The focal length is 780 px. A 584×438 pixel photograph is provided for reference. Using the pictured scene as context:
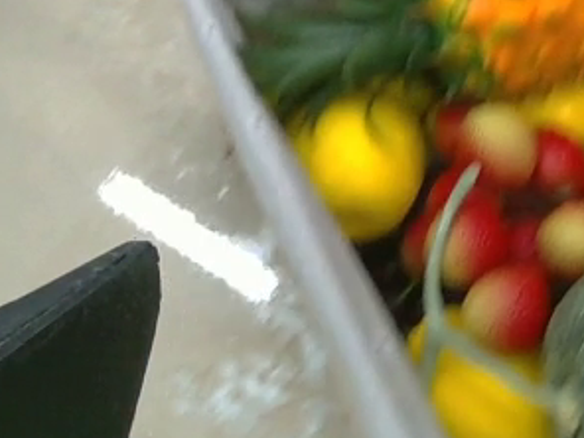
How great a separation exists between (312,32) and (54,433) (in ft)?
0.888

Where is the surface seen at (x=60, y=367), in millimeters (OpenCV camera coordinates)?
(-31, 20, 112)

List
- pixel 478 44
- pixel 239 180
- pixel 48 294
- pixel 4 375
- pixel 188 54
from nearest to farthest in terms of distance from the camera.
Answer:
pixel 4 375
pixel 48 294
pixel 478 44
pixel 239 180
pixel 188 54

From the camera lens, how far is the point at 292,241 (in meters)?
0.299

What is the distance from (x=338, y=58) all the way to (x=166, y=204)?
0.624ft

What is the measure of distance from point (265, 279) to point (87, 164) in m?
0.139

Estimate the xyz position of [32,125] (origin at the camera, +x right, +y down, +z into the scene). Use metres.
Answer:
(-0.168, -0.062, 0.525)

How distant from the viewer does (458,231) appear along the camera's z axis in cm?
33.2

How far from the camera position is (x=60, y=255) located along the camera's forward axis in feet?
1.624

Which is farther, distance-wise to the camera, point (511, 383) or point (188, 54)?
point (188, 54)

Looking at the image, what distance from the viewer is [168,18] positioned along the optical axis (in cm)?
54.4

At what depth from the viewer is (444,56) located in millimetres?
333

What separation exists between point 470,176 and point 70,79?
31.6 centimetres

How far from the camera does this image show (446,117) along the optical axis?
377mm

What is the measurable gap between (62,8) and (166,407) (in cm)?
28.4

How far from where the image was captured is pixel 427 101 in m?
0.385

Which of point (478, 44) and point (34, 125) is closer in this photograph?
point (478, 44)

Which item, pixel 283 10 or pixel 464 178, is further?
pixel 283 10

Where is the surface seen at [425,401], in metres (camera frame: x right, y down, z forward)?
(0.055, 0.075, 0.320)

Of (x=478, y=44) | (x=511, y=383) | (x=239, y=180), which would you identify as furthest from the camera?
(x=239, y=180)

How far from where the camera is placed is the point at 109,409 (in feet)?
0.424

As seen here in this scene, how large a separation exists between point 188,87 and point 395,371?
0.950 feet

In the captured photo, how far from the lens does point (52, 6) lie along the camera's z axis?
0.554 metres
